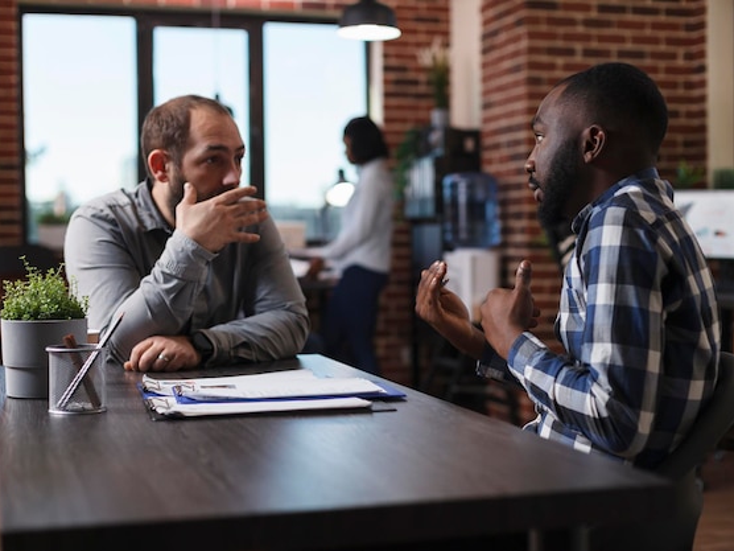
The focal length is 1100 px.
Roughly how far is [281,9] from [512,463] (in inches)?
240

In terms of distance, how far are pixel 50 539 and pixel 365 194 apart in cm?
511

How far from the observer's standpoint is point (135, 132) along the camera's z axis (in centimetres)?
686

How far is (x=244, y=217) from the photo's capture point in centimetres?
232

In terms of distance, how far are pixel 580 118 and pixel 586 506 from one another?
2.52 ft

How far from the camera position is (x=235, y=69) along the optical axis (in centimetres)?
703

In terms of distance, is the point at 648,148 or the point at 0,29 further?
the point at 0,29

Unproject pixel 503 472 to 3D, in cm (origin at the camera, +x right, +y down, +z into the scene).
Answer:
(15, 21, 119)

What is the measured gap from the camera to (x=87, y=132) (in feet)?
22.3

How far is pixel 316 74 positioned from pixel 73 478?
6189 millimetres

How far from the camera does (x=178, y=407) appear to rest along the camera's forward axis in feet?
5.32

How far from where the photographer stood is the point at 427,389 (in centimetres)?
636

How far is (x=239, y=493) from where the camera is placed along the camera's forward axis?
43.3 inches

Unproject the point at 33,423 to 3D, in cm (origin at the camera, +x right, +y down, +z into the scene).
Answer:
(-47, 21, 156)

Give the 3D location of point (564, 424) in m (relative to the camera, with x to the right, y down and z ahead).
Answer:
(0.30, 0.22, 1.65)

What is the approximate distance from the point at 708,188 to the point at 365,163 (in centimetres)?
182

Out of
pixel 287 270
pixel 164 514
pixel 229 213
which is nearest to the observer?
pixel 164 514

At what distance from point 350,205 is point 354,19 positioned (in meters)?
1.02

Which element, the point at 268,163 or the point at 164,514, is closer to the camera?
the point at 164,514

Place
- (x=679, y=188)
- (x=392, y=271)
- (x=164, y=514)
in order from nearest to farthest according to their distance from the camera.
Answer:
1. (x=164, y=514)
2. (x=679, y=188)
3. (x=392, y=271)

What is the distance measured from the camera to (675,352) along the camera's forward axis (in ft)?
5.09

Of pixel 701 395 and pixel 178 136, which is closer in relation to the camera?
pixel 701 395

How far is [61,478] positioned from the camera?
3.84 ft
